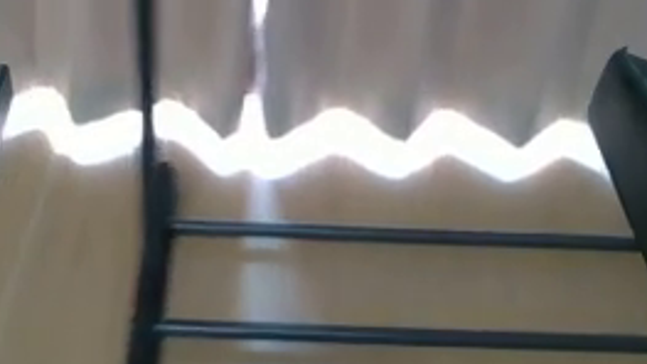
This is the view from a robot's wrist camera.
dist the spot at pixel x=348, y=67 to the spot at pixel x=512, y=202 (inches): 11.7
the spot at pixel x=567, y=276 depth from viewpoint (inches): 41.8
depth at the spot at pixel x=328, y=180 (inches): 44.9
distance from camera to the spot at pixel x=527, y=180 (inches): 46.6
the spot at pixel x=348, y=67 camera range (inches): 44.5
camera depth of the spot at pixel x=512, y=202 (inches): 45.2
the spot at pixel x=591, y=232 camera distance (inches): 44.2
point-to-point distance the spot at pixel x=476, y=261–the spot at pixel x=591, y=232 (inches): 7.0
